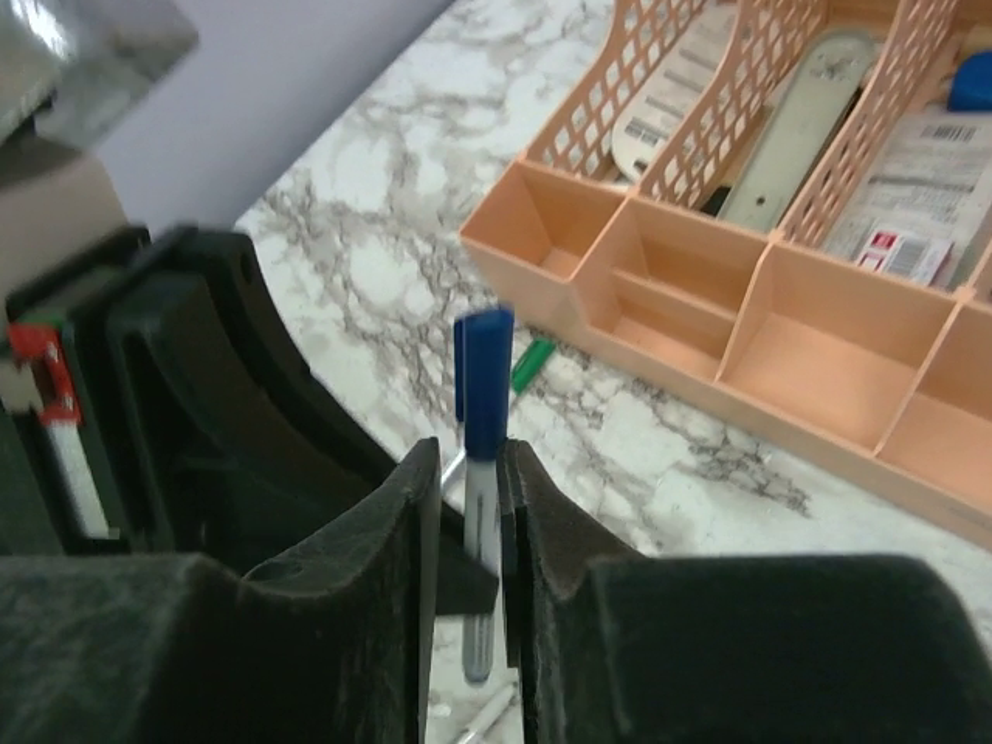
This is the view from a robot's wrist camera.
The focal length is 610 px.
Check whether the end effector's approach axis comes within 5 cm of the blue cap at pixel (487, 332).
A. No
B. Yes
B
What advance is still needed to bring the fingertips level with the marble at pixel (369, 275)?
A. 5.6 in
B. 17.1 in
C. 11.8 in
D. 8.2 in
C
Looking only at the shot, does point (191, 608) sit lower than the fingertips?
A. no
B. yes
B
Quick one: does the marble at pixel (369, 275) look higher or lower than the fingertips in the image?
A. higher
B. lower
A
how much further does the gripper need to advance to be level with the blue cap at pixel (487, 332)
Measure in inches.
0.5 in.
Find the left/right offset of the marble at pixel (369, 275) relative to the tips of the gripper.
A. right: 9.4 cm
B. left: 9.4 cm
B
